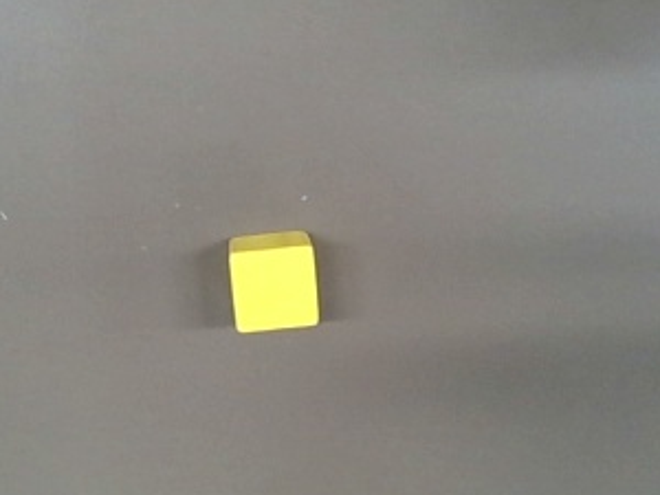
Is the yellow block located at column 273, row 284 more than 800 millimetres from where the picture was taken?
Nope
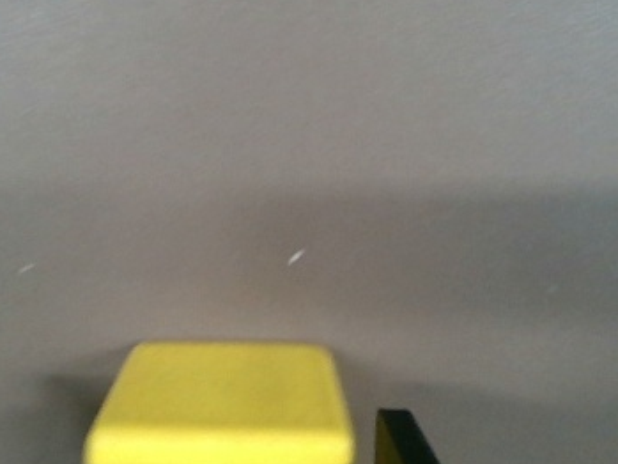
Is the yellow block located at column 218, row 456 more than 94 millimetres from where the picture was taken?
Yep
